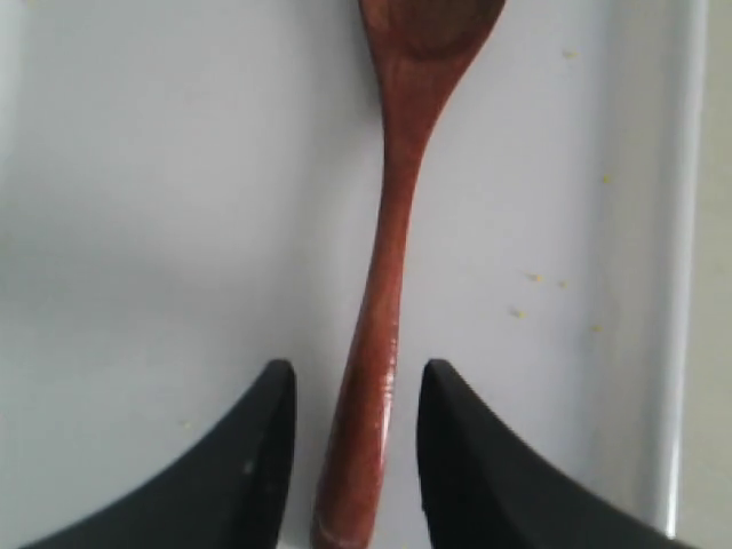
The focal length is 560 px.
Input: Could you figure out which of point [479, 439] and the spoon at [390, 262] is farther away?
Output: The spoon at [390, 262].
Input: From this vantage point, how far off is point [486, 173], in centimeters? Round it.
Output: 15 centimeters.
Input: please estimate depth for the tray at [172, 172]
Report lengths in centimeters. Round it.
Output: 14 centimeters.
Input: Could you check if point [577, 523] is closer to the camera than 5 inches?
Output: Yes.
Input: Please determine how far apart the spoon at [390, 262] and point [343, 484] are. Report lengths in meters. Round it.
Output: 0.05 meters.
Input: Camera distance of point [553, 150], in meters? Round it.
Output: 0.15 meters.
